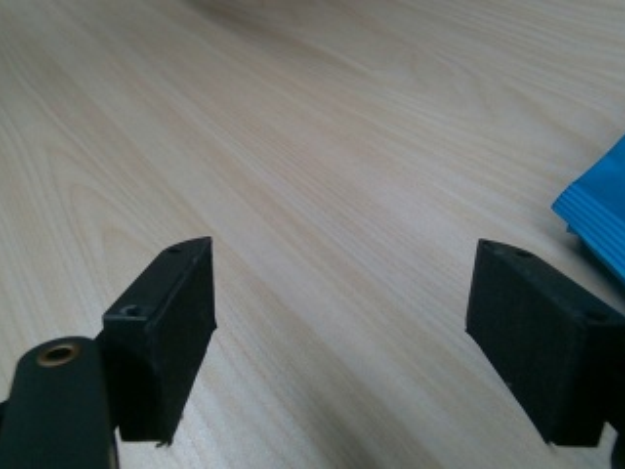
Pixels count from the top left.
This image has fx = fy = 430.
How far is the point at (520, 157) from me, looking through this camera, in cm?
Roughly 18.2 centimeters from the viewpoint.
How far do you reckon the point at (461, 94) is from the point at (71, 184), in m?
Somewhere around 0.203 meters.
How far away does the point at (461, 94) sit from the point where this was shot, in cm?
About 20.9 centimeters.
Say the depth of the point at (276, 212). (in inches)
Somewhere near 7.3 inches.
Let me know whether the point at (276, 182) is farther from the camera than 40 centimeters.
No.
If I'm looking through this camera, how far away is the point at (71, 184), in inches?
Maybe 8.5 inches.
